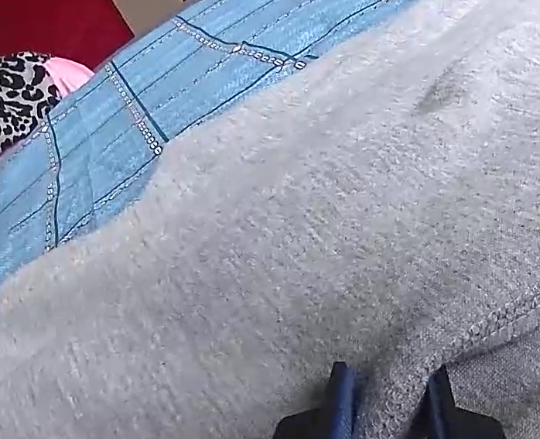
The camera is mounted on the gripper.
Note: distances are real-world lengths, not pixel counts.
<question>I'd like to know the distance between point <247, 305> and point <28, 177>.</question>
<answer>I'd say 22.0 inches.</answer>
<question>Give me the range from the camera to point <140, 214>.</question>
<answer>Approximately 10.4 inches.</answer>
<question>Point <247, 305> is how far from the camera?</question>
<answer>6.0 inches from the camera.</answer>
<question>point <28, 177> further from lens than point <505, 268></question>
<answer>Yep.</answer>
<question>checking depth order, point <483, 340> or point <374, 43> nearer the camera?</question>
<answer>It's point <483, 340>.</answer>
